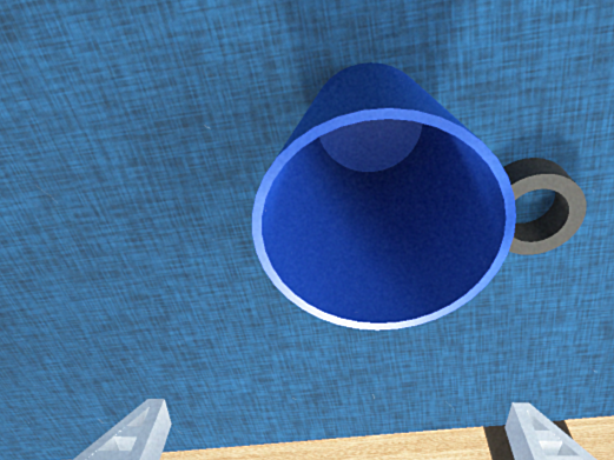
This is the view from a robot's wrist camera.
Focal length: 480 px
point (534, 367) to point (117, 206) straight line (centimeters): 29.0
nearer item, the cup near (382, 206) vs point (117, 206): cup near (382, 206)
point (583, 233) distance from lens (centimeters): 26.2
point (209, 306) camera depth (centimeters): 31.1
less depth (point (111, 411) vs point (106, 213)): point (106, 213)
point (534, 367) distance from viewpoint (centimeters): 32.3
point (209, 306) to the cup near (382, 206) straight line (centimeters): 14.5
